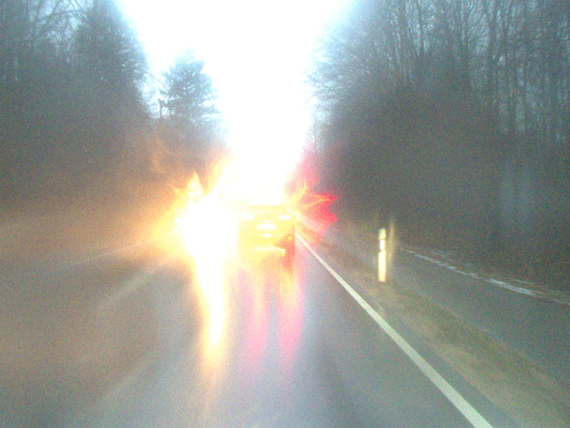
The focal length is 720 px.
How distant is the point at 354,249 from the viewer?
15074 mm

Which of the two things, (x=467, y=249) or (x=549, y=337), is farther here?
(x=467, y=249)

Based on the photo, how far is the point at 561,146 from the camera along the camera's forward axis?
21.7 meters

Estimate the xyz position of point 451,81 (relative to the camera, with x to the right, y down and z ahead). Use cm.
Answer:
(764, -577, 3306)

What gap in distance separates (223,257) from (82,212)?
1439 inches

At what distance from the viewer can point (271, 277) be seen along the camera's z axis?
68.5 feet

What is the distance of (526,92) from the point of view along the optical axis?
28.2m

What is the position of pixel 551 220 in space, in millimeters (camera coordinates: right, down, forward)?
(8965, 217, 24365)

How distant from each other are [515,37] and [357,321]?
22.5 metres

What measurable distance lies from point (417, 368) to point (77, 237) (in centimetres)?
3441

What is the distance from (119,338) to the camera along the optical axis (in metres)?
8.49

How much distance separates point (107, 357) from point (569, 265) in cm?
1916

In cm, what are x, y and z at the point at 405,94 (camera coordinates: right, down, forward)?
(653, -619, 3919)

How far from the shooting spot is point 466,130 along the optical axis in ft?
109

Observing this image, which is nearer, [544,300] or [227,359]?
[227,359]

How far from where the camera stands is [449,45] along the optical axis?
102 feet

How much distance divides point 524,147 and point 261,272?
14569 mm

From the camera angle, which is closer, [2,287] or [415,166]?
[2,287]

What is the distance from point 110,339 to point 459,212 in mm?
32400

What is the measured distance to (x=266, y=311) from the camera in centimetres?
2077

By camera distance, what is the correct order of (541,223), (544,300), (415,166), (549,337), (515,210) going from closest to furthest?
(549,337) < (544,300) < (541,223) < (515,210) < (415,166)

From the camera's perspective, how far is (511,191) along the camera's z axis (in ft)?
105

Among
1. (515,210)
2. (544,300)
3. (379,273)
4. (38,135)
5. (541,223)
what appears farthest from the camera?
(38,135)
